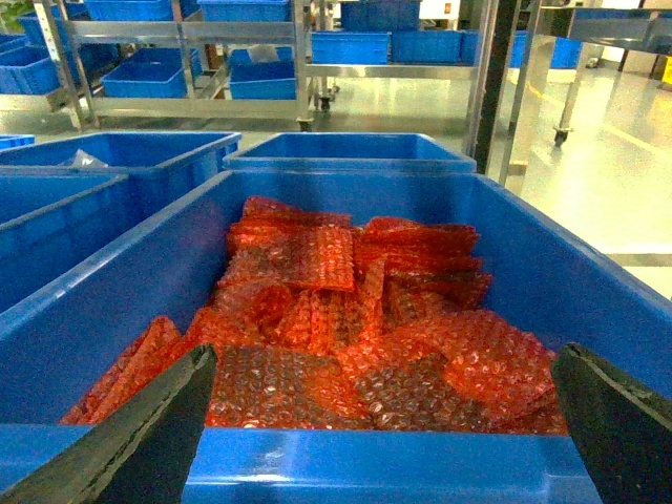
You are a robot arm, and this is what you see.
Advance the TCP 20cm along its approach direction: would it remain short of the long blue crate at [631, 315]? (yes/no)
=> no
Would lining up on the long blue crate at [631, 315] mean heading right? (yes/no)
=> yes
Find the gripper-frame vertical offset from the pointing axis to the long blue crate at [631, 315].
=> down by 7.5cm
